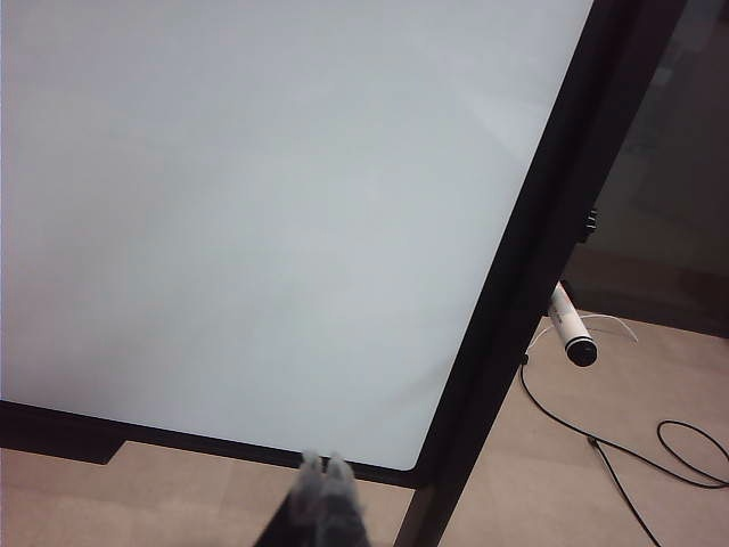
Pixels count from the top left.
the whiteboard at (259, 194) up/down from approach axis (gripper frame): Down by 3.5 centimetres.
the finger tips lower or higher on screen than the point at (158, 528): Higher.
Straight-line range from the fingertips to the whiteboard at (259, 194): 22.2 centimetres.
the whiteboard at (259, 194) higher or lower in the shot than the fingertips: Higher.
